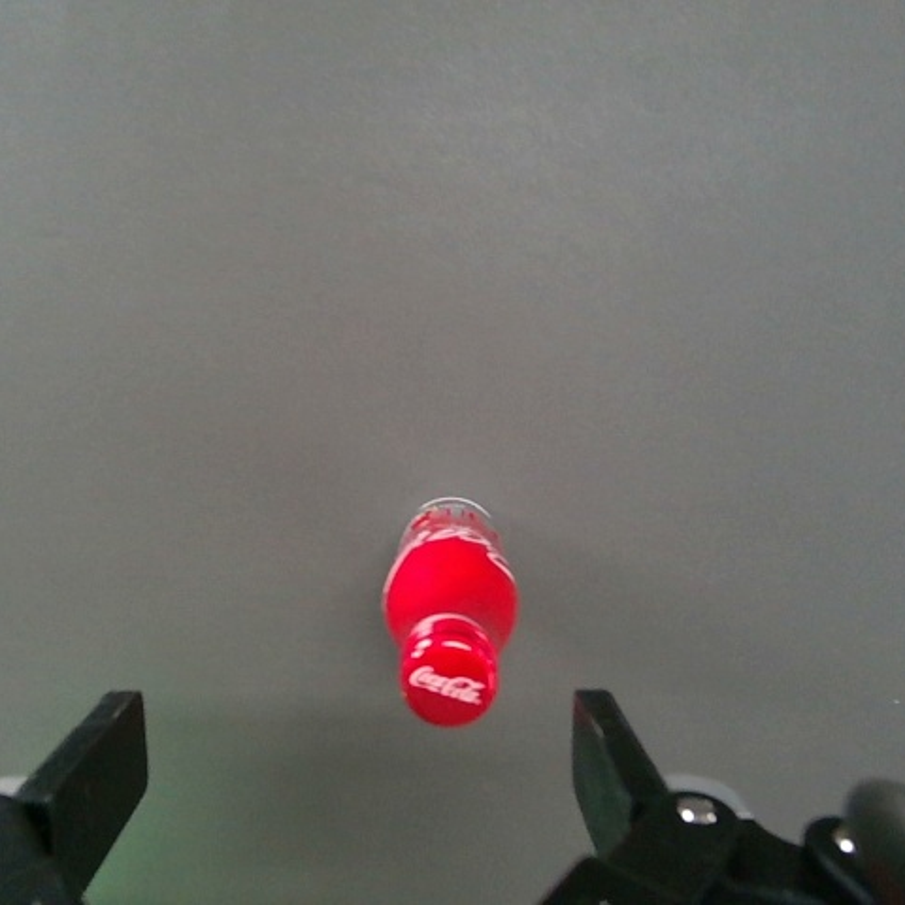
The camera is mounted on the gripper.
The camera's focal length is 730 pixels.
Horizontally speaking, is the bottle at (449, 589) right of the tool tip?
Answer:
Yes
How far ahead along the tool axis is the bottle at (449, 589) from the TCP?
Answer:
9.7 centimetres
